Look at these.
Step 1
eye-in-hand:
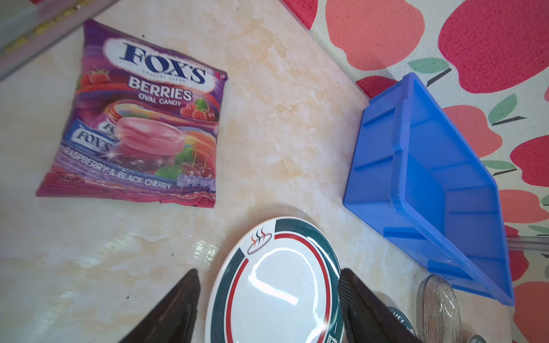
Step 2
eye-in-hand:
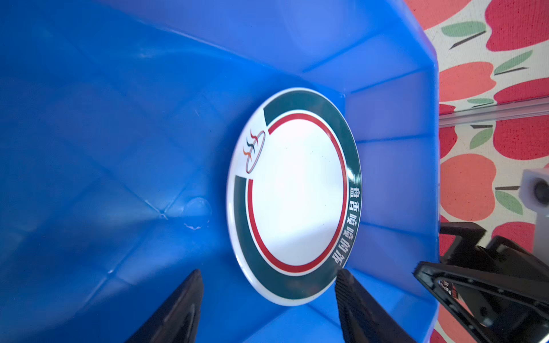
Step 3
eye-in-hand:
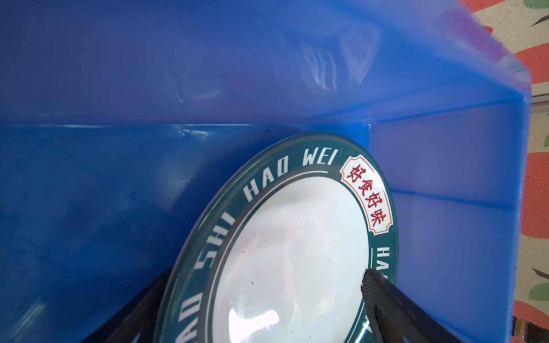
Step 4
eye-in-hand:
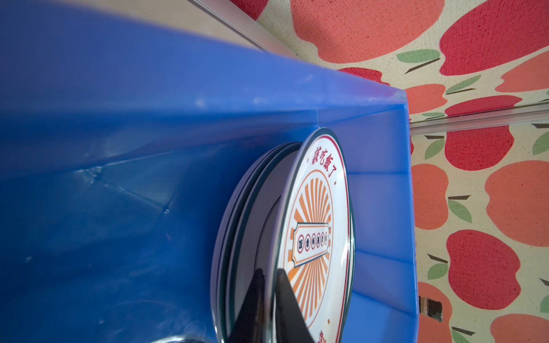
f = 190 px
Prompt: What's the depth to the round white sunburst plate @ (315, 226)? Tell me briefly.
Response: Roughly 16.8 cm.

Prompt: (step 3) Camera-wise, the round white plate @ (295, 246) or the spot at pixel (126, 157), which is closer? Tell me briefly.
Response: Looks like the spot at pixel (126, 157).

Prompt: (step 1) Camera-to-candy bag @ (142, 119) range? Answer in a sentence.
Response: I'd say 17.2 cm.

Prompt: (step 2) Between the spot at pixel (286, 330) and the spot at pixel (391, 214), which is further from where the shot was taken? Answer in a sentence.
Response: The spot at pixel (391, 214) is further.

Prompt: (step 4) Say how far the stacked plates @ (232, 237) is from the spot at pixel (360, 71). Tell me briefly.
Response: Best guess: 32.3 cm.

